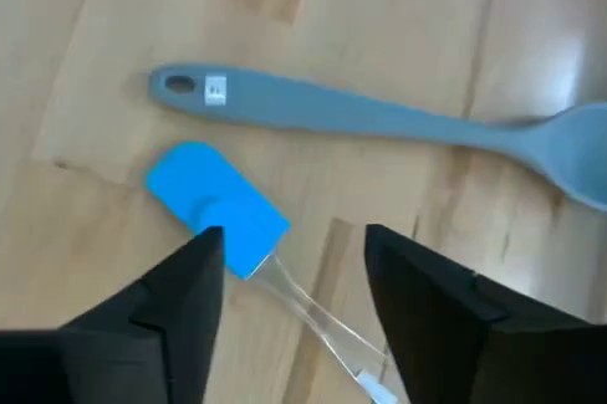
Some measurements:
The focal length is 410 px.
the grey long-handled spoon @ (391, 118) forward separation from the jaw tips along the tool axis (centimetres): 8.9
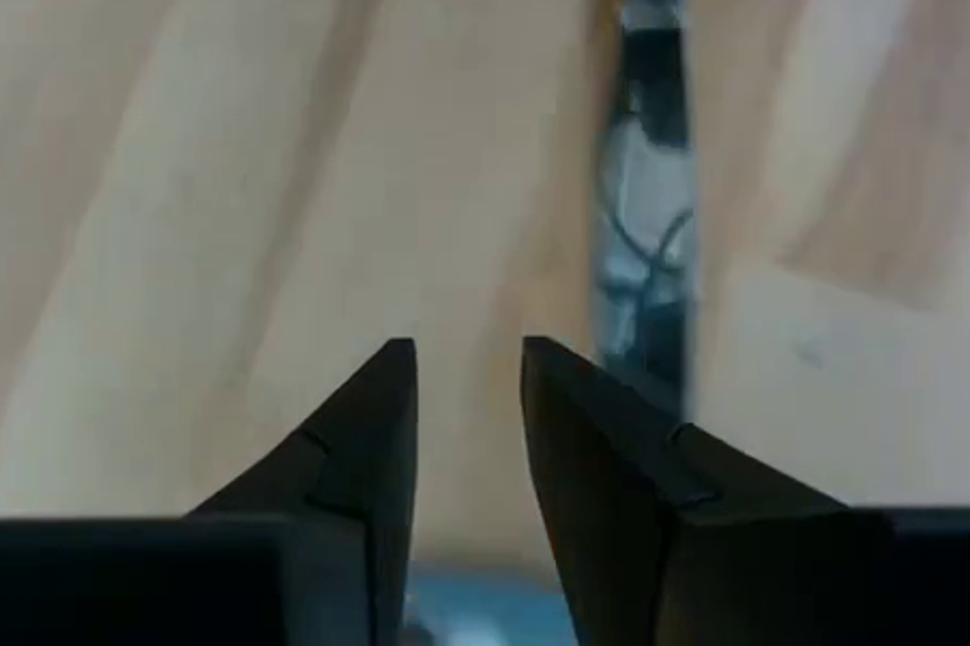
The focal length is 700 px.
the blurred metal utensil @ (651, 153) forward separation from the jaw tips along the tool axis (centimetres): 5.2
